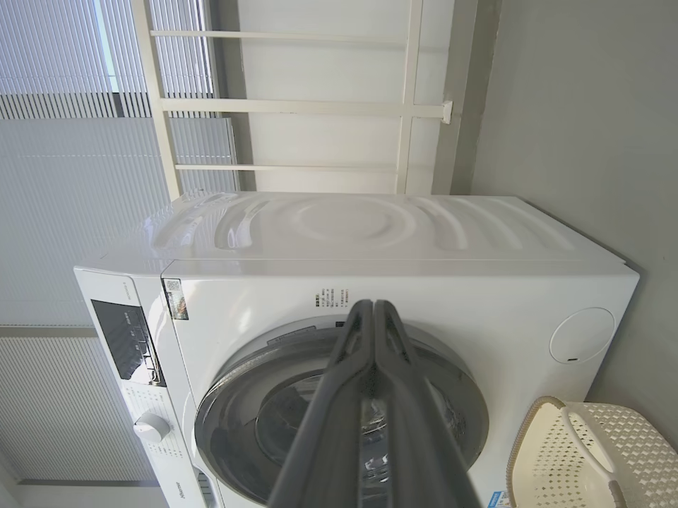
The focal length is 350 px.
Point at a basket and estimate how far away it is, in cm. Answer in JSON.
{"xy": [572, 473], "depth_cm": 59.9}
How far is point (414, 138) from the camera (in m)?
1.185
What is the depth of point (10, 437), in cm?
183.8
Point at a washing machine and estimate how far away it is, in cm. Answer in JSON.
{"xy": [224, 291], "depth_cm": 44.8}
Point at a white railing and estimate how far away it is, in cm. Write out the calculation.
Location: (406, 110)
Edges: (149, 99), (413, 92)
Span in pixels = sqrt((413 - 149)^2 + (99 - 92)^2) = 264 px
Actual span: about 81.2 cm
Distance = focal length * actual span / span in pixels = 350 * 81.2 / 264 = 107.7 cm
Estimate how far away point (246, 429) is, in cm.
54.8
